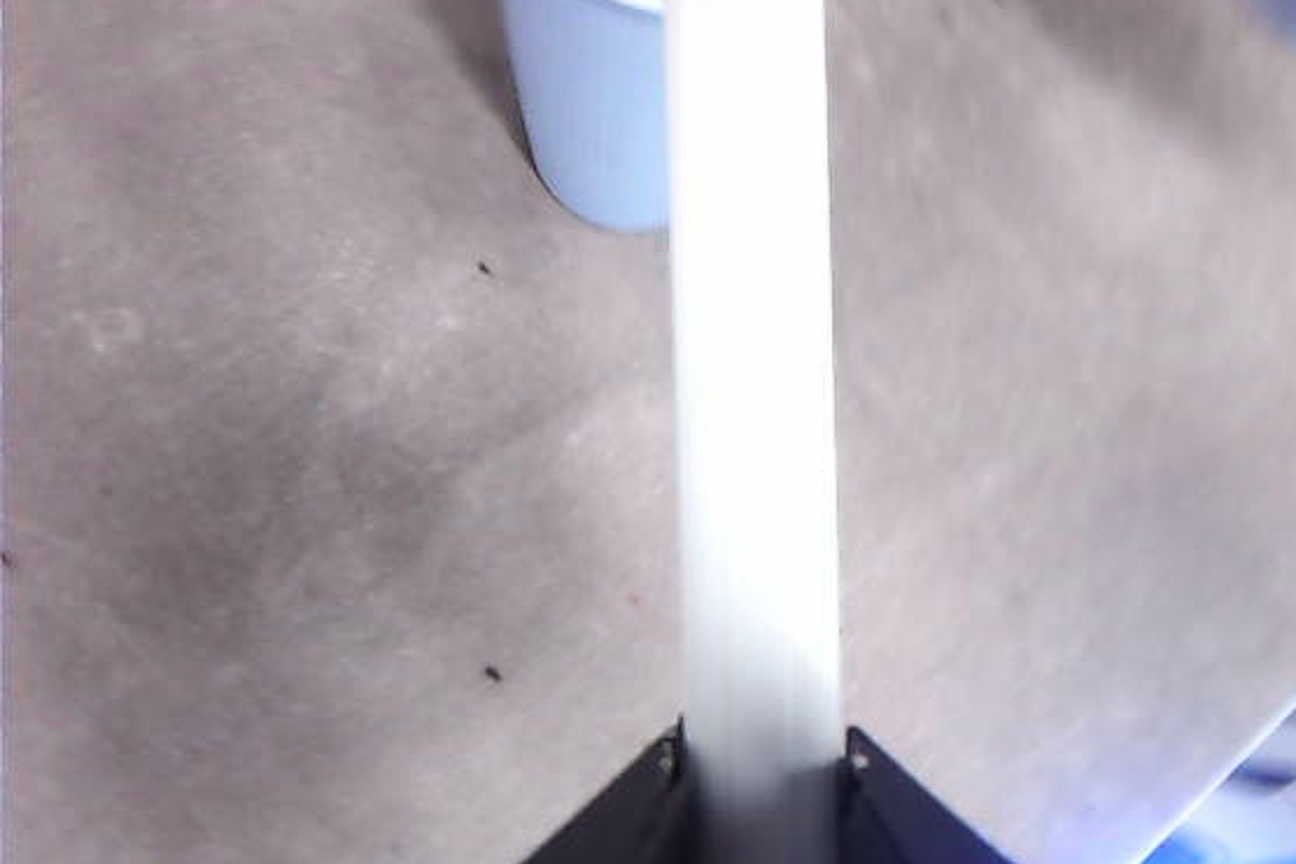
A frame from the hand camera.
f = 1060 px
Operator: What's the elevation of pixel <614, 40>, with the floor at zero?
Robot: about 3.5 inches
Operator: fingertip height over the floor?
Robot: about 6.2 inches
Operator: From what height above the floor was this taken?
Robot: about 11.4 inches
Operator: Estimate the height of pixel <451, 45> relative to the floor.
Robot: about 0.0 inches
